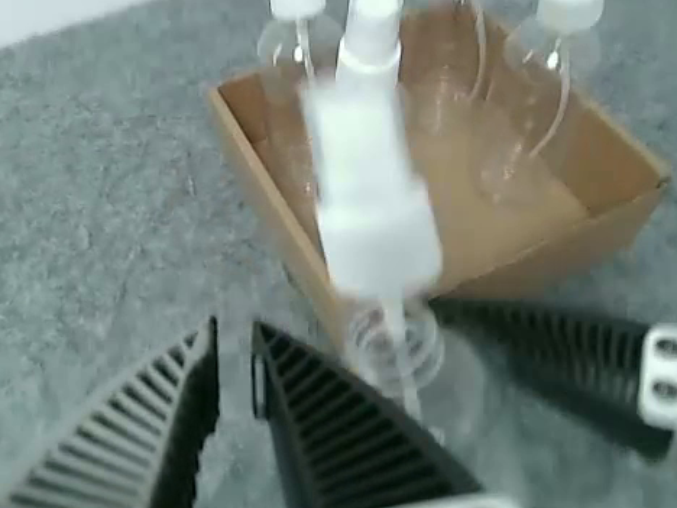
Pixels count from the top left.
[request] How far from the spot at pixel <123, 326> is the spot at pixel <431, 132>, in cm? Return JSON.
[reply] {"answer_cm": 19.0}
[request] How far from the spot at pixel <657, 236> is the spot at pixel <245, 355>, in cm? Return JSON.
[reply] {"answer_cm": 18.9}
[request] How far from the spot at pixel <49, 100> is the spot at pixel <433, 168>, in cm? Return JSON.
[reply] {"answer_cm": 22.7}
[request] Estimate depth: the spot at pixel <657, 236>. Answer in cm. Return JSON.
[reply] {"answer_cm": 30.0}
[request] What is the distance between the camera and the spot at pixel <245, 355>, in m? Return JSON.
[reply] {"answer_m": 0.289}
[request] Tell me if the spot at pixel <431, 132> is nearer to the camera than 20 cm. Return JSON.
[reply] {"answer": false}
